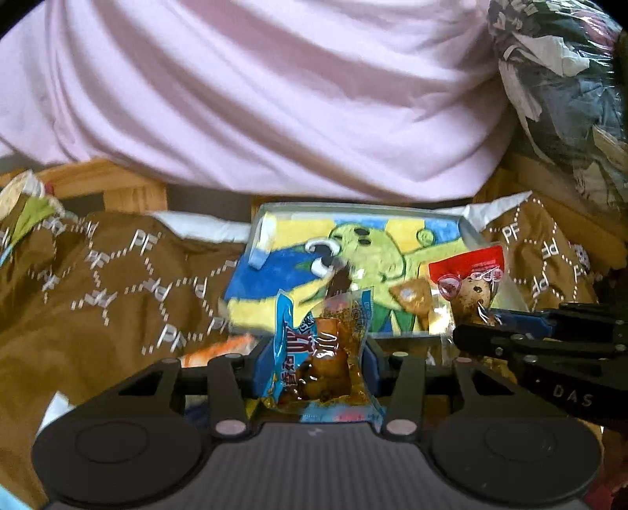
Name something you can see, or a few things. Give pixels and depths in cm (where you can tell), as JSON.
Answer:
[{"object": "plastic bag", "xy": [561, 79]}, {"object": "egg pack", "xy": [473, 283], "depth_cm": 18.5}, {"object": "brown cloth", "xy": [98, 283], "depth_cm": 26.8}, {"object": "blue snack packet", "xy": [318, 353], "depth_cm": 14.5}]

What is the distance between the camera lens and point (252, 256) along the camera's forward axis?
37.7 centimetres

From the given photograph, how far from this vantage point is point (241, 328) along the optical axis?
0.887 ft

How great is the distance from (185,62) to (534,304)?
606 mm

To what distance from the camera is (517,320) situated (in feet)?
0.529

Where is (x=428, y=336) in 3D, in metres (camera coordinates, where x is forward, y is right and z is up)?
(0.282, 0.116, -0.067)

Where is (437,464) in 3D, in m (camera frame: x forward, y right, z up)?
(0.045, 0.024, -0.038)

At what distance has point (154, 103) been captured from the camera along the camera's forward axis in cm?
33.1

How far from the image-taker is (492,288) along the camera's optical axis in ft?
0.586

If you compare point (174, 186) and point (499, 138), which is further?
point (499, 138)

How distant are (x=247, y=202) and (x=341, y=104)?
0.233 m

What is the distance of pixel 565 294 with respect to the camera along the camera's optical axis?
315 mm

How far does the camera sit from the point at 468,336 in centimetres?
15.8

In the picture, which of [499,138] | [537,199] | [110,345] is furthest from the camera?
[499,138]

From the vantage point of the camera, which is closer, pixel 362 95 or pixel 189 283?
pixel 189 283

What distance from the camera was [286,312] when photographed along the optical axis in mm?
168

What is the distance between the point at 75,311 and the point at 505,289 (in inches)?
20.91

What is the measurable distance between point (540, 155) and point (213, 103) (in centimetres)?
61.0
